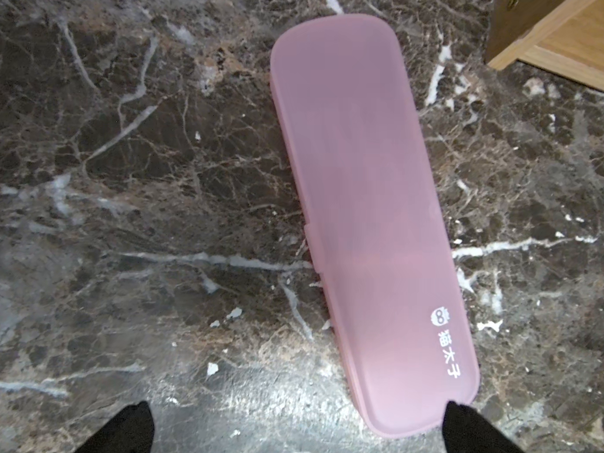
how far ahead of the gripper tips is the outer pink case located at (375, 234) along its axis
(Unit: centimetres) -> 8.7 centimetres
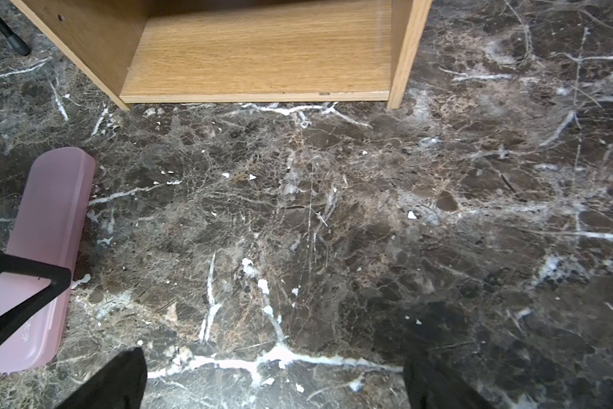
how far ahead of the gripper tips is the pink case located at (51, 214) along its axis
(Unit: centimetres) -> 19.7 centimetres
